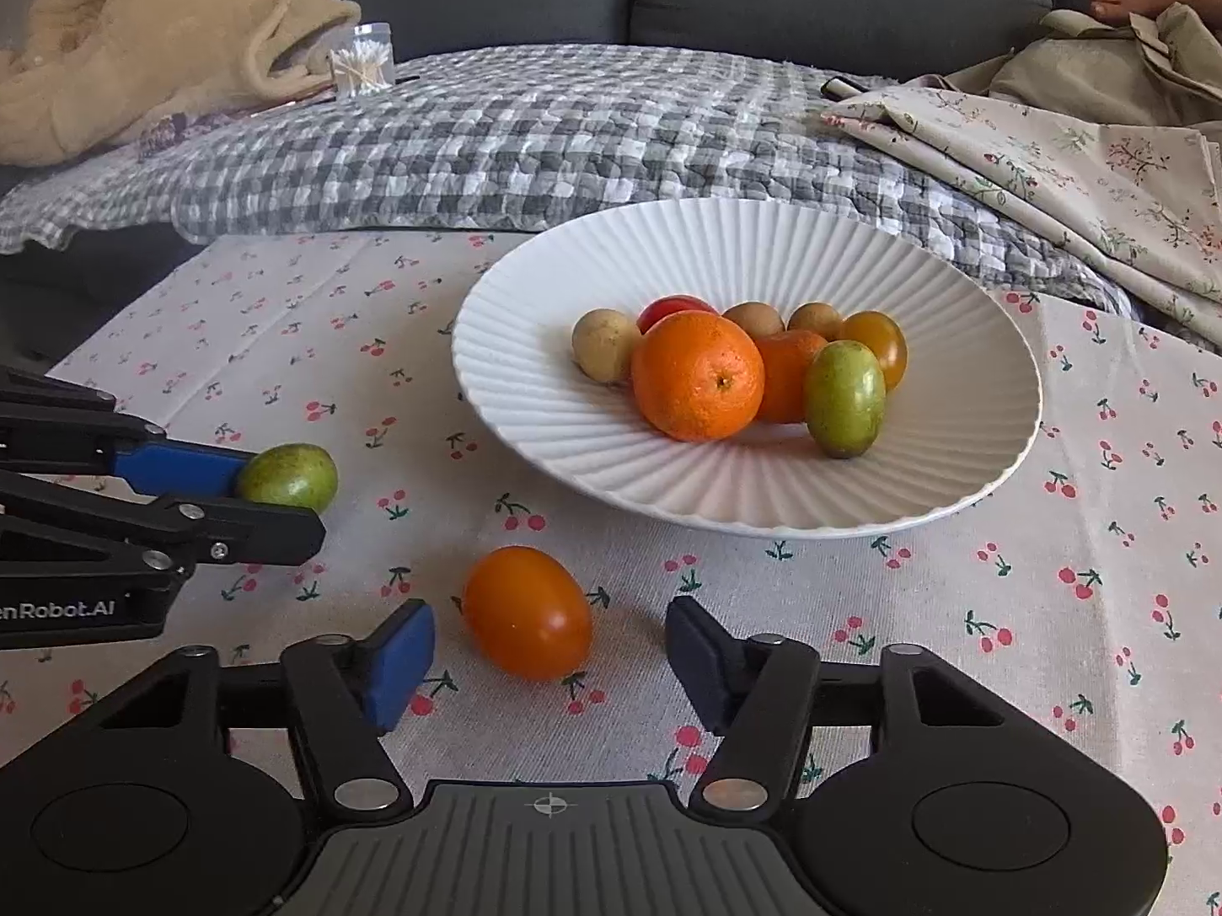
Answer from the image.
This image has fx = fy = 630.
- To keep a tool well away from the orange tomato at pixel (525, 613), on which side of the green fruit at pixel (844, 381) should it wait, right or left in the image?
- Right.
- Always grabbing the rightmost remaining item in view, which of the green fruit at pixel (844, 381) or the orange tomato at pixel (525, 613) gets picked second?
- The orange tomato.
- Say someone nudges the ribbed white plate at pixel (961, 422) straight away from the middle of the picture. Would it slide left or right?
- Right.
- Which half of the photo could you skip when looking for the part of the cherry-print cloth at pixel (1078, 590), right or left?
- Left.
